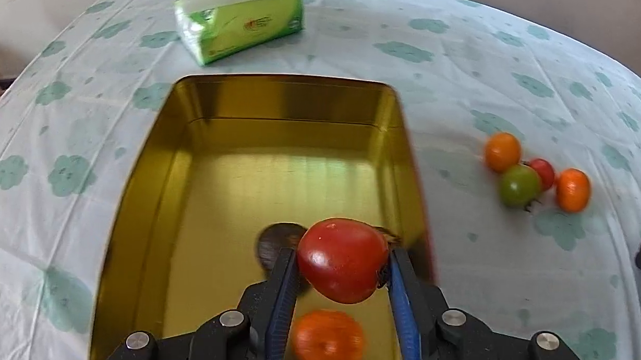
- Suppose the photo is turned upside down. Does the red fruit @ [341, 255] end up nearer the bottom than the green tissue pack?
= no
- From the camera's angle, does the green tissue pack head right if it's pushed at the red fruit @ [341, 255]?
= yes
- With a close-up lens at one fixed working distance, which of the red fruit @ [341, 255] or the green tissue pack would take more scanning to image completely?
= the green tissue pack
- Rejecting the object shown higher in the frame, which of the green tissue pack or the red fruit @ [341, 255] would be chosen?
= the red fruit
- Which way would a fan aimed from the green tissue pack at the red fruit @ [341, 255] push the air, left or right as seen by the camera?
= right
- In a depth map from this camera where larger values mean farther, would the red fruit @ [341, 255] have a smaller value than the green tissue pack?
= yes
